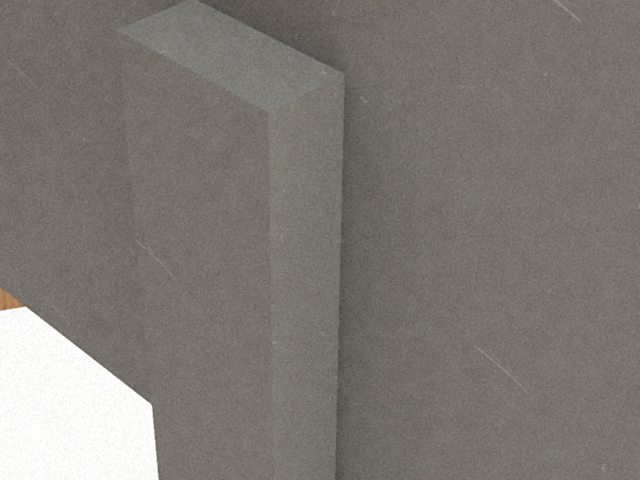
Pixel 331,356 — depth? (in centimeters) Roughly 36.9 centimeters.
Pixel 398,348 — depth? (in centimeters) Roughly 35.2 centimeters.
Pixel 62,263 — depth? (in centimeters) Roughly 47.6 centimeters.
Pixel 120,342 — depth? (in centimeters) Roughly 46.9 centimeters.
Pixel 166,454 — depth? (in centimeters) Roughly 41.9 centimeters.
